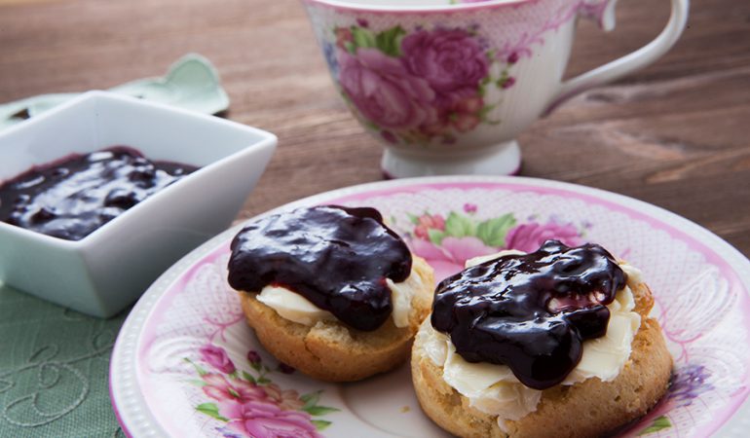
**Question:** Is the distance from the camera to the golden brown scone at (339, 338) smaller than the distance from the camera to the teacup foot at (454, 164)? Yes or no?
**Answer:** yes

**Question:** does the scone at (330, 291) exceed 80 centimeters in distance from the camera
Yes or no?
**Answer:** no

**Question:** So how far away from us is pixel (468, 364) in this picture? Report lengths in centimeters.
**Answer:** 33.4 centimeters

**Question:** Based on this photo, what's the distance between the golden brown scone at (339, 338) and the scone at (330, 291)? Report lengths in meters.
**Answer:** 0.014 meters

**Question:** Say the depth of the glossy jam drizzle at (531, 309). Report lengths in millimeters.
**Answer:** 331 millimeters

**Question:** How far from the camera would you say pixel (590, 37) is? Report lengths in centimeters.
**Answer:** 58.9 centimeters

